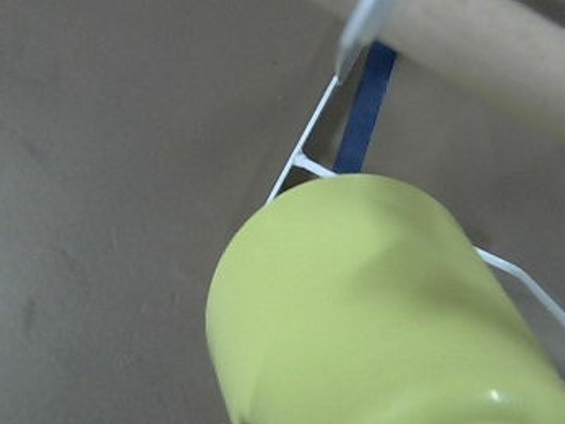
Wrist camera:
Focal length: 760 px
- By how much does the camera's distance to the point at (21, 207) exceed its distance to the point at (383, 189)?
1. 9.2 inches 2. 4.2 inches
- 2. 4.2 inches
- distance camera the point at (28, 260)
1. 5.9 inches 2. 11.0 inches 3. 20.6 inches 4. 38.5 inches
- 2. 11.0 inches
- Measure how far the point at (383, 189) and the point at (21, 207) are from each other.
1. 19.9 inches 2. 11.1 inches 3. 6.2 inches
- 3. 6.2 inches
